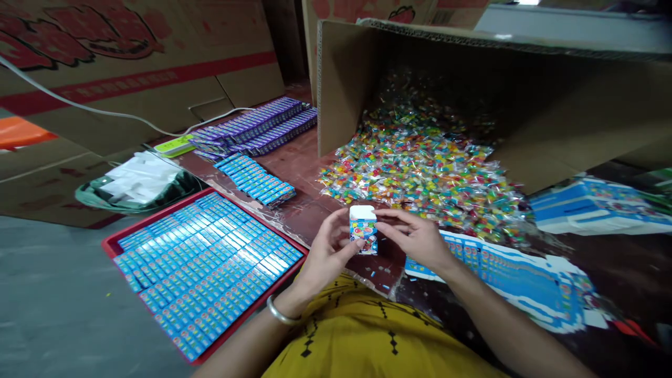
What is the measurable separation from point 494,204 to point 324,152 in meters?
0.466

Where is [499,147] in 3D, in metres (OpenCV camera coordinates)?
(0.431, -0.146, 0.445)

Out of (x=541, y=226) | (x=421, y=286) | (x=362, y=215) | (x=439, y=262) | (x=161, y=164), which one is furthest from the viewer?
(x=161, y=164)

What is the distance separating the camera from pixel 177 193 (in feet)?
2.756

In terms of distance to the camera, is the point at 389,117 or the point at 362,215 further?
the point at 389,117

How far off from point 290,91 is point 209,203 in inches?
33.20

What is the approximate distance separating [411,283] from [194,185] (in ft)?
3.647

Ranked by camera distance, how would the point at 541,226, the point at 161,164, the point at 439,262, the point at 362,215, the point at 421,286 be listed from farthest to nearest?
the point at 161,164, the point at 541,226, the point at 421,286, the point at 362,215, the point at 439,262

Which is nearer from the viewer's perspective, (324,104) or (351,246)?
(351,246)

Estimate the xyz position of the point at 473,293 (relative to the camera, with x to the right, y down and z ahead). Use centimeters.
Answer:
(17.4, 18.2, 21.4)

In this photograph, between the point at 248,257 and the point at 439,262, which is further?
the point at 248,257

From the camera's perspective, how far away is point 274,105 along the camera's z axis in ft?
1.913

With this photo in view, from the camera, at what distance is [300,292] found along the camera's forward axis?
0.752 ft

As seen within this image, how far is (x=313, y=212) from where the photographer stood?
1.363 feet

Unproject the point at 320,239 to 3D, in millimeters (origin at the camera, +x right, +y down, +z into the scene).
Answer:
(-31, 111, 264)

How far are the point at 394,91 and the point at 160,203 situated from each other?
3.841 ft

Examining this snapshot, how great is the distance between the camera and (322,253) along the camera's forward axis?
0.248 m

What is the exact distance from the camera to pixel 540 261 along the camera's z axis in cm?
34.5

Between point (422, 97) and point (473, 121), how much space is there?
18.7 centimetres

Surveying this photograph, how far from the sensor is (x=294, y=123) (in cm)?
59.5

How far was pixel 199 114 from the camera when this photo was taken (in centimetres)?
61.8

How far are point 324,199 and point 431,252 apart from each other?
281 mm

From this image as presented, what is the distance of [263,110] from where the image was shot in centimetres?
55.7
